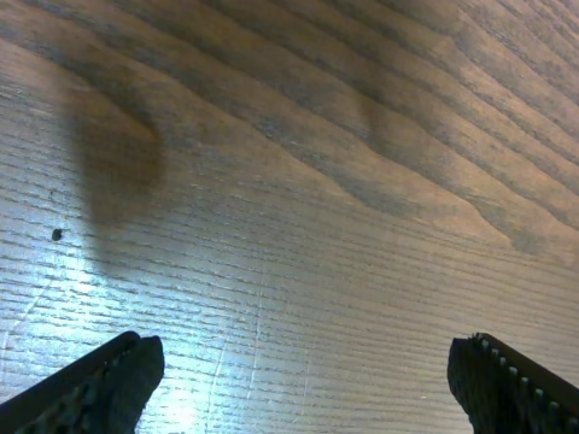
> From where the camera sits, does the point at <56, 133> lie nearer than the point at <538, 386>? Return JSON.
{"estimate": false}
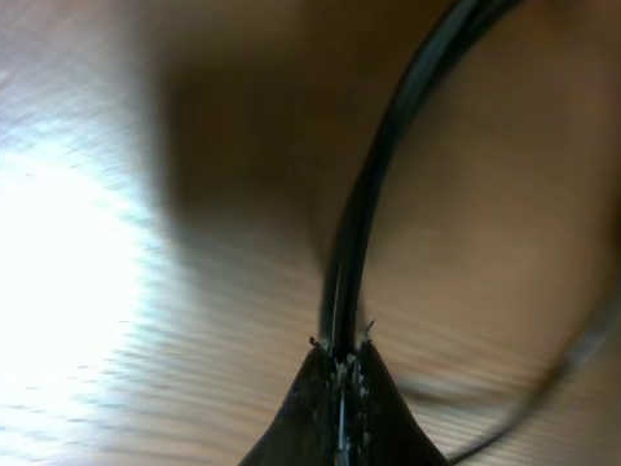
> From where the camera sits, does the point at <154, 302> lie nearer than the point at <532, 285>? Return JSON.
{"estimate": true}
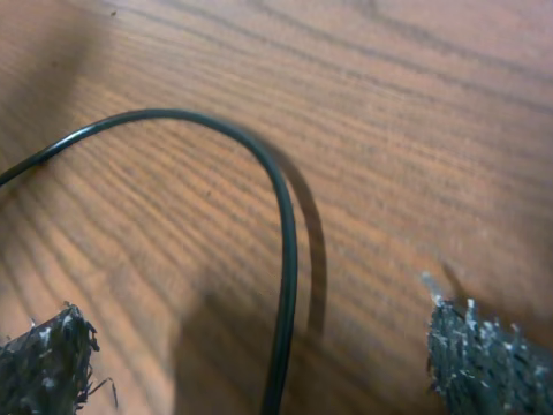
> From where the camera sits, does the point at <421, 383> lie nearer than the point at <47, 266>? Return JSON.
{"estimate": true}
